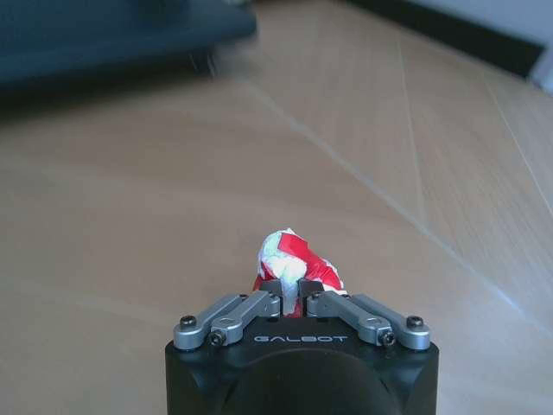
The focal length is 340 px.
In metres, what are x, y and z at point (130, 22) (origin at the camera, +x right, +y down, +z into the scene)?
(-0.176, -0.233, 0.416)

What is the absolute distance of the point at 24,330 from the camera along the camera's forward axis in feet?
0.676

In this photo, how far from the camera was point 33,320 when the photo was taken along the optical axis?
0.210m

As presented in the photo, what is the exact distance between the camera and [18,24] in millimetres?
396

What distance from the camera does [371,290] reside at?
270 mm

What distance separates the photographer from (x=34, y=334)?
205mm

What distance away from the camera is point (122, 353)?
206mm

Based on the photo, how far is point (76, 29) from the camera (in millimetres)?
399

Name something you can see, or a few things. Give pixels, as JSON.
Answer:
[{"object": "red-and-white wrapper", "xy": [293, 260]}]

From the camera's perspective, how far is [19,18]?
1.339ft
